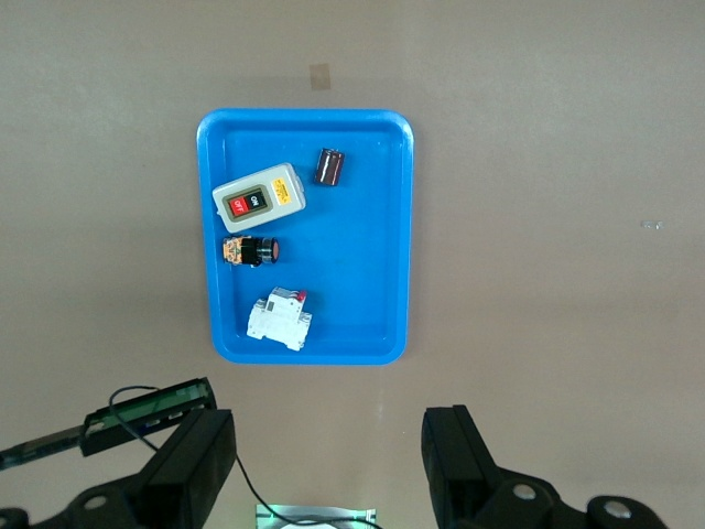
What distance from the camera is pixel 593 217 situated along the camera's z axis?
568 mm

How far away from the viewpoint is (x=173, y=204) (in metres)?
0.564

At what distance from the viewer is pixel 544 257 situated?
0.582 metres

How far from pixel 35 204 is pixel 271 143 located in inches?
12.91

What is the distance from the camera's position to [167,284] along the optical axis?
1.944 feet

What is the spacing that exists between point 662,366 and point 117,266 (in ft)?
2.611

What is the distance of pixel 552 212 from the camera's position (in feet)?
1.857

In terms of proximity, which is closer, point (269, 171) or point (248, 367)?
point (269, 171)

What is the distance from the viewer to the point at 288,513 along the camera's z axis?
0.693m

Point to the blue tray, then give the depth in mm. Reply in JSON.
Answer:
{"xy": [386, 220], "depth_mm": 568}

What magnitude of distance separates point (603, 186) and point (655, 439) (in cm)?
40.9

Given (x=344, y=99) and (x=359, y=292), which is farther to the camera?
(x=359, y=292)

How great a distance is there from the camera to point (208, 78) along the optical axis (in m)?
0.525

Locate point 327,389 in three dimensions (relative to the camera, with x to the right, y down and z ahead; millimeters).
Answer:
(-42, 179, 634)

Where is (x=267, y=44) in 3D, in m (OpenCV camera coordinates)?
(-0.108, -0.272, 0.514)

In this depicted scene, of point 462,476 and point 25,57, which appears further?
point 25,57

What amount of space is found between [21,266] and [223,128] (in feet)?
1.144

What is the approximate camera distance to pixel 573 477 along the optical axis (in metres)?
0.675
